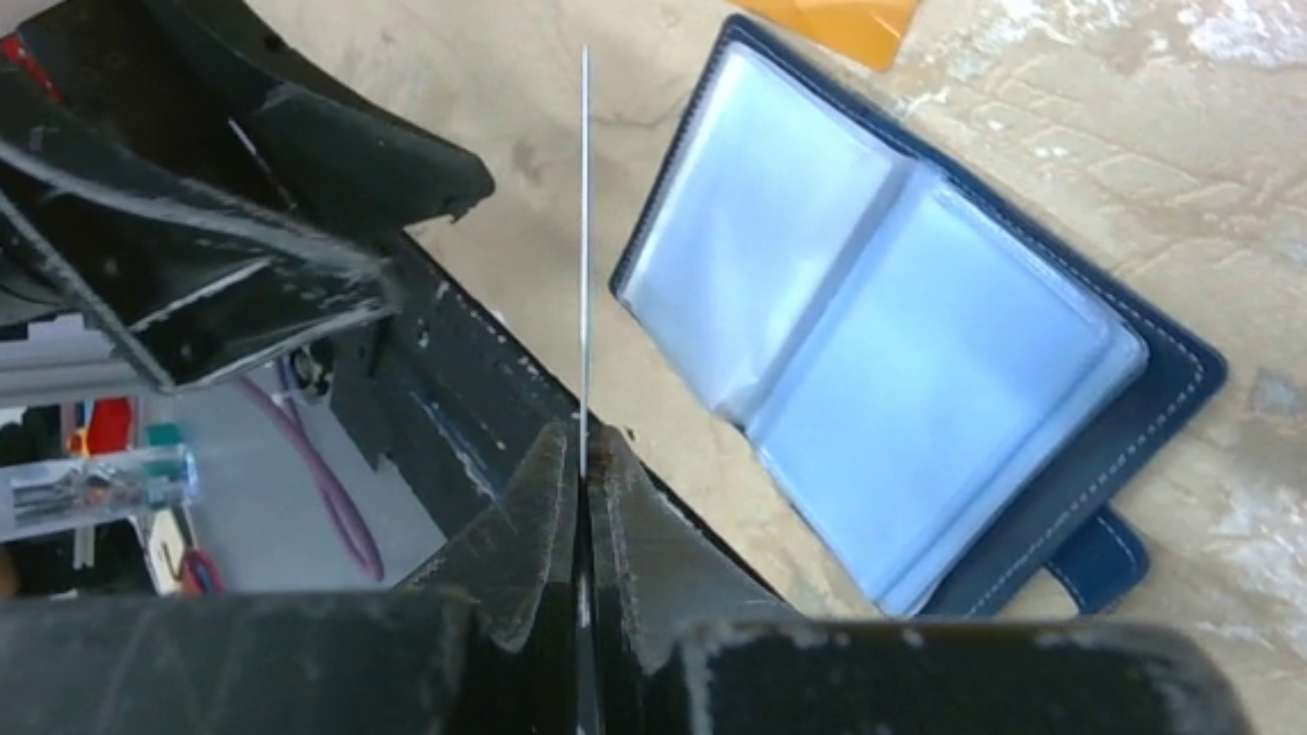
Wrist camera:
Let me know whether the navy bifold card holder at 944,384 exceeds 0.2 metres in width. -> No
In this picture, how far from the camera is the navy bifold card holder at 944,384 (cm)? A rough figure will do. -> About 21 centimetres
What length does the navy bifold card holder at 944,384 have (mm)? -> About 157 millimetres
